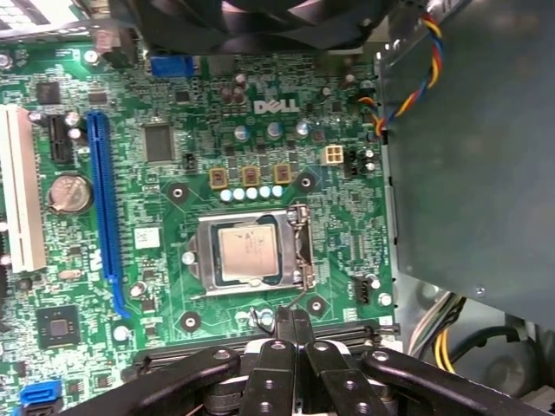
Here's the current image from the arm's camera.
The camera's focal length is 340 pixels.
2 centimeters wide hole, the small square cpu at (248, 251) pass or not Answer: No
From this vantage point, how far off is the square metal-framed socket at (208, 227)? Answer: About 19.7 centimeters from the camera.
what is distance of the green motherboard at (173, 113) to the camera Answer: The green motherboard at (173, 113) sits about 19.7 centimeters away.
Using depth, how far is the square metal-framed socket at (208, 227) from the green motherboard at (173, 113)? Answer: Around 6.9 centimeters, point to point.
